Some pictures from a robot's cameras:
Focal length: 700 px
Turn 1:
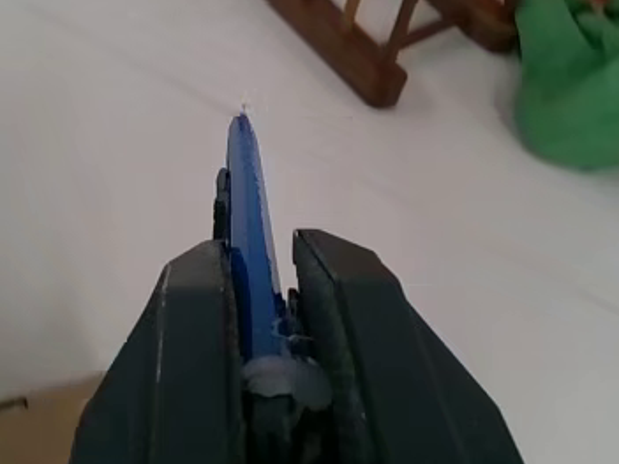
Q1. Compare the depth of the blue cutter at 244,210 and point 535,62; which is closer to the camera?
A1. blue cutter at 244,210

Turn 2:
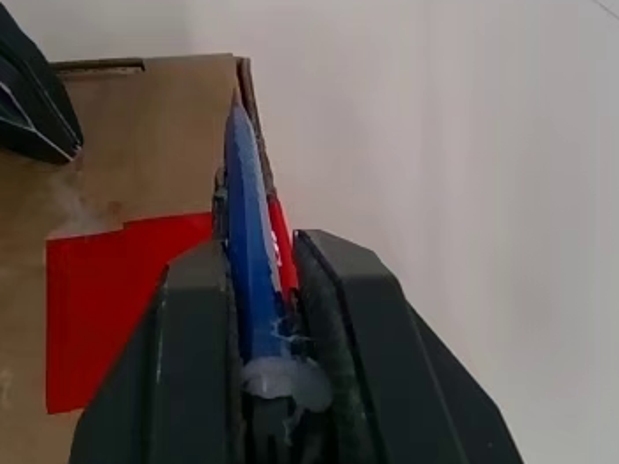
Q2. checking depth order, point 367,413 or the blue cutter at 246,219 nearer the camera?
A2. point 367,413

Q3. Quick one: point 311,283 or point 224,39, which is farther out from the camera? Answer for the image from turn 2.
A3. point 224,39

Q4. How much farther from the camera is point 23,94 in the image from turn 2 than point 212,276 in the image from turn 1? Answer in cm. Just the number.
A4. 7.6

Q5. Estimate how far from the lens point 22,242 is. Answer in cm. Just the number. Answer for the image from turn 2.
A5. 16.4

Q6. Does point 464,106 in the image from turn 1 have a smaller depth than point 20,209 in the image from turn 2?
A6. nope

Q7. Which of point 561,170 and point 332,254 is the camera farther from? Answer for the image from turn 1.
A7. point 561,170

